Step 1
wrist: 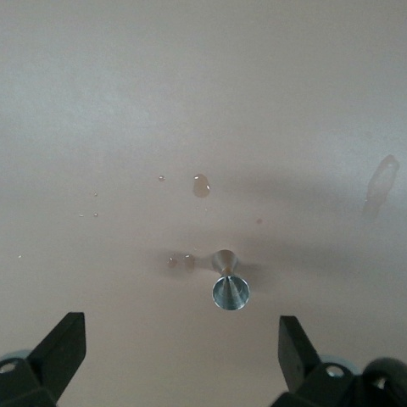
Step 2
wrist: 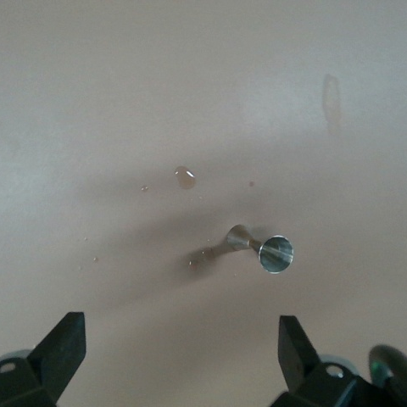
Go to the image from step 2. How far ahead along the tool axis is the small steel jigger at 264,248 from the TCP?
10.3in.
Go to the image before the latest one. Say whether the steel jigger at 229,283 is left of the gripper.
No.
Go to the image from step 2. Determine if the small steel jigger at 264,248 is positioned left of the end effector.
No.
